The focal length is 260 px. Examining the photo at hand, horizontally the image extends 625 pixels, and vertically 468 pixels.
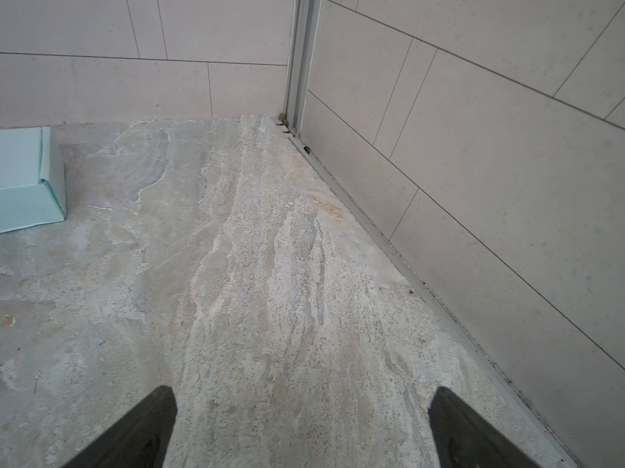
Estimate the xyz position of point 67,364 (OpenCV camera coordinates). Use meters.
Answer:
(-0.175, 0.087, 0.171)

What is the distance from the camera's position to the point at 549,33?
22.4 cm

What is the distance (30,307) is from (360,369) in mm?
269

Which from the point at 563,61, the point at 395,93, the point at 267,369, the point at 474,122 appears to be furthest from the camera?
the point at 395,93

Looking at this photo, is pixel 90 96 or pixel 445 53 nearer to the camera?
pixel 445 53

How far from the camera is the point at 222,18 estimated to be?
0.414 m

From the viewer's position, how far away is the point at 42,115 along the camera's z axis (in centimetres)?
37.1

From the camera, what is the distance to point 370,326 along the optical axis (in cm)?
24.3

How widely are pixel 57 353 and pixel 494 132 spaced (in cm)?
40.3

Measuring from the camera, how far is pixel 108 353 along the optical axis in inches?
7.14

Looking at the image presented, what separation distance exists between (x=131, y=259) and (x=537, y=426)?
1.225 feet

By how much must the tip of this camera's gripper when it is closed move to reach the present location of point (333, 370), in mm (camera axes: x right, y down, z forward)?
(23, 47, 118)

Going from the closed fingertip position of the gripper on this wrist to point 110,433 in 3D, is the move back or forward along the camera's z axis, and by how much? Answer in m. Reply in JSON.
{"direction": "back", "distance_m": 0.026}

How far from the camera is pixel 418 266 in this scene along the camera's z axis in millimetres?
352

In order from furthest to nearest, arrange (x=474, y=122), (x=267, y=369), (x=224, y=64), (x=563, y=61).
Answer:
(x=224, y=64) → (x=474, y=122) → (x=563, y=61) → (x=267, y=369)

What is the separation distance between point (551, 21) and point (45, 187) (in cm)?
44.1

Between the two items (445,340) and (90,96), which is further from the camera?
(90,96)

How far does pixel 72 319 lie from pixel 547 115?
0.408m

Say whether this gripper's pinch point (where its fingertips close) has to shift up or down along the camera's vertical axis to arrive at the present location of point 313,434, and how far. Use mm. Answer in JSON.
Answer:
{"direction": "down", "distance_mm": 74}

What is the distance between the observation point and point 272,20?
1.470 ft

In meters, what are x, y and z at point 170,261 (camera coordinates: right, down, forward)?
(-0.139, 0.025, 0.248)

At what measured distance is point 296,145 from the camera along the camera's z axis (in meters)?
0.455

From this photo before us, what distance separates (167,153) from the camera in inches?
14.44

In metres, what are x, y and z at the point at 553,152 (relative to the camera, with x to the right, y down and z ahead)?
(0.194, -0.061, 0.231)

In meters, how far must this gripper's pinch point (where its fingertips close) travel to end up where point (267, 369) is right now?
0.119

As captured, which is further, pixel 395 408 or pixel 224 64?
pixel 224 64

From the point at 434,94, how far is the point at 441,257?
0.565 ft
